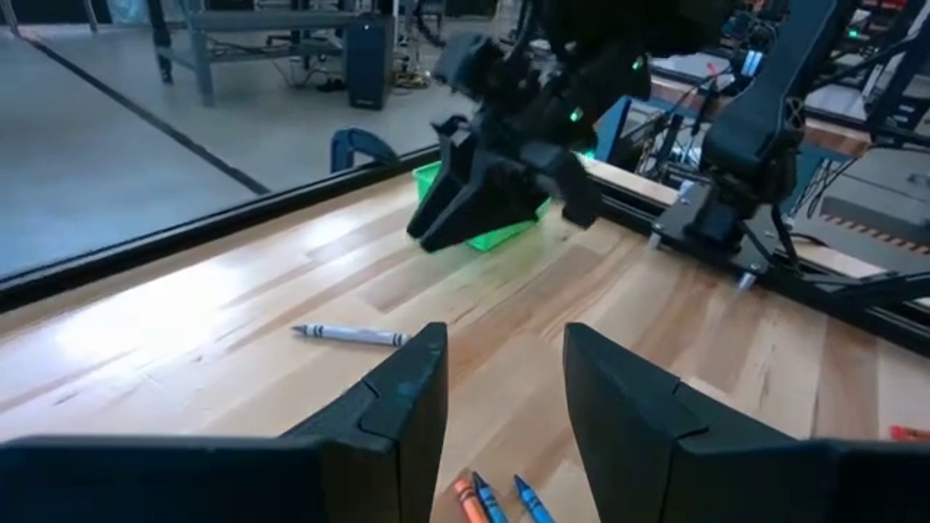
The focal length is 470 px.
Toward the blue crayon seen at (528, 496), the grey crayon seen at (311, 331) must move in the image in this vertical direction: down.
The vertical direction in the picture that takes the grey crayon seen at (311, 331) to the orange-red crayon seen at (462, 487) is down.
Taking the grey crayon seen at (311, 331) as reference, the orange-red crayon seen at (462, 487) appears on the right side in the photo.
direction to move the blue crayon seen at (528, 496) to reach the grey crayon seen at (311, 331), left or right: left
